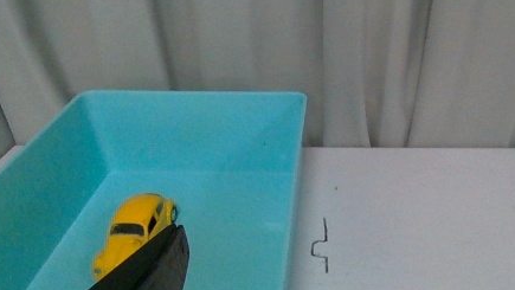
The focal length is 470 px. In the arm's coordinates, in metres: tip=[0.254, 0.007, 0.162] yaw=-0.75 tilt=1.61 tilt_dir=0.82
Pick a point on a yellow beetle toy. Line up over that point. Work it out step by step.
Yellow beetle toy: at (134, 229)
Spot straight below the gripper: below the picture
Error right in the picture ≈ -0.173 m
Error up in the picture ≈ 0.246 m
Picture right, in the arm's axes = (cos(yaw), sin(yaw)) = (cos(-0.75), sin(-0.75)) = (0.732, -0.682)
Picture up, in the arm's axes = (-sin(yaw), cos(yaw)) = (0.682, 0.732)
Move = error right * picture right + error up * picture up = -0.173 * (0.732, -0.682) + 0.246 * (0.682, 0.732) = (0.041, 0.298) m
Target = tip + move = (0.254, 0.007) + (0.041, 0.298) = (0.295, 0.305) m
Length of the move = sqrt(0.041^2 + 0.298^2) = 0.301 m
Already lined up (within 0.02 m)? 0.301 >= 0.02, so no
